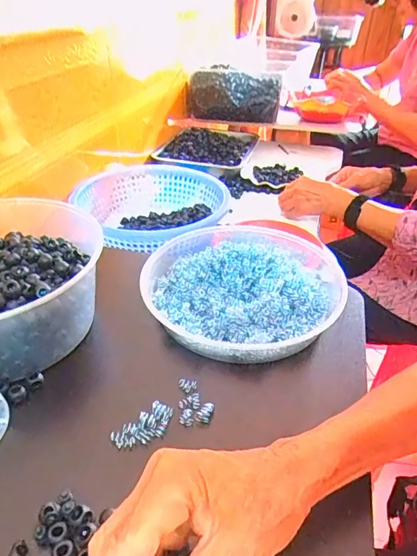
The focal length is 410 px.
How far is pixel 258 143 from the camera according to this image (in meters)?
1.198

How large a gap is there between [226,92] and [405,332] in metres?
0.824

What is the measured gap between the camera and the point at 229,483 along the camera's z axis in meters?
0.209

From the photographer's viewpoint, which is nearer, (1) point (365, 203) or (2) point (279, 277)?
(2) point (279, 277)

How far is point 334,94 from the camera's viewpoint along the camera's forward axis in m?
1.226

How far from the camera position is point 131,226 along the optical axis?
815 mm

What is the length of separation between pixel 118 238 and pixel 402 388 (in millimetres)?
466

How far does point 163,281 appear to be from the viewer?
1.612 feet

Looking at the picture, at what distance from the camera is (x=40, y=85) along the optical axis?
2.107 ft

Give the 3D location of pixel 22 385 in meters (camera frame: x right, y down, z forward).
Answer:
(-0.171, 0.099, 0.374)

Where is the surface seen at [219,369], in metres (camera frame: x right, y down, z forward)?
(0.011, 0.092, 0.408)

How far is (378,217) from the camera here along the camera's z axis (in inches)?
29.36

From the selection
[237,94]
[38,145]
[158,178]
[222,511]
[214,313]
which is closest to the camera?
[222,511]

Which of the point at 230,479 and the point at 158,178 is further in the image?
the point at 158,178

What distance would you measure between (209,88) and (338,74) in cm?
38.5

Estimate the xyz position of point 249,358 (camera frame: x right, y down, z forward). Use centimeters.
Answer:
(4.0, 7.9, 39.9)

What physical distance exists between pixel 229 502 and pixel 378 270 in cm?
73.5

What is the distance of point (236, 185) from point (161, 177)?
200mm

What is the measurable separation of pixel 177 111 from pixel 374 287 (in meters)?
0.891

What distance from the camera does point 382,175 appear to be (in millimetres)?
859

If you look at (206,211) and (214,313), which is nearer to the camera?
(214,313)

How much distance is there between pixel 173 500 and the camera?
0.655 feet

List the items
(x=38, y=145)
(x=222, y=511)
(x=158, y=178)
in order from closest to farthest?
(x=222, y=511) → (x=38, y=145) → (x=158, y=178)
